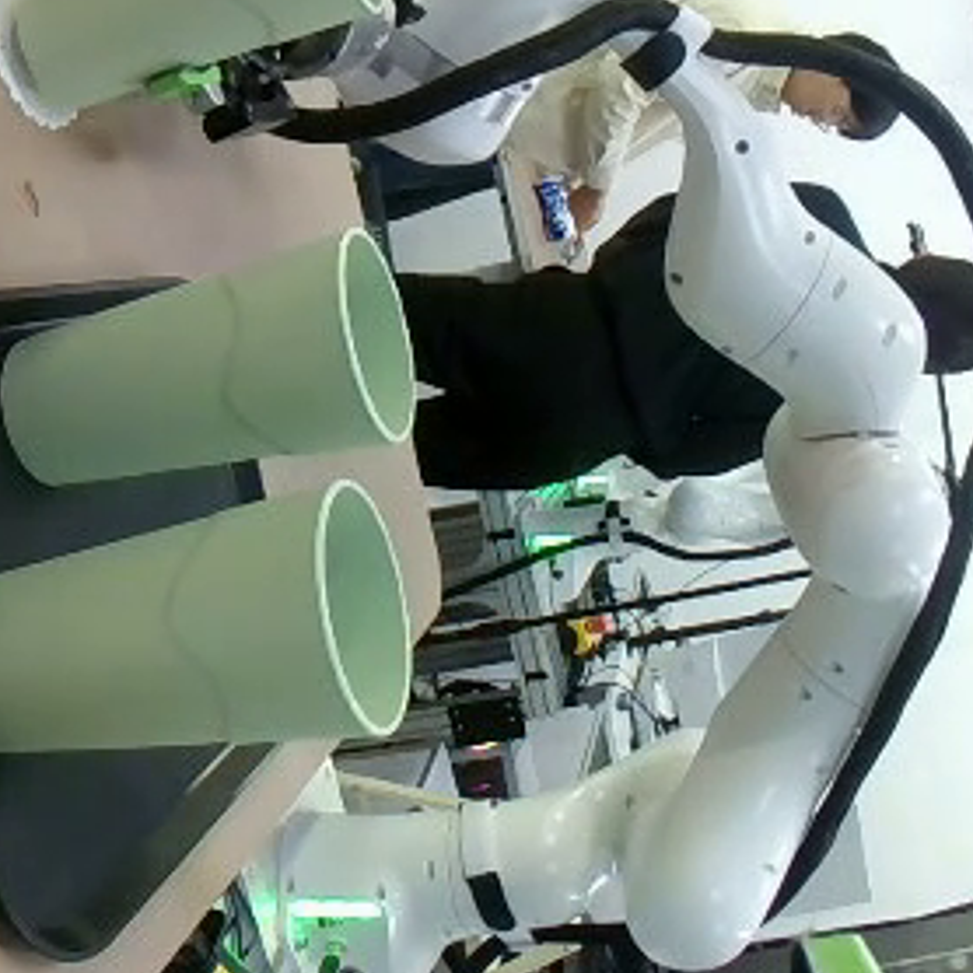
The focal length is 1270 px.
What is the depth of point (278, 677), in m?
0.383
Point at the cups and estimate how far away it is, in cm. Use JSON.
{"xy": [190, 358], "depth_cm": 46.0}
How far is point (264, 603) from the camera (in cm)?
38.2
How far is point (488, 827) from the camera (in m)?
0.926
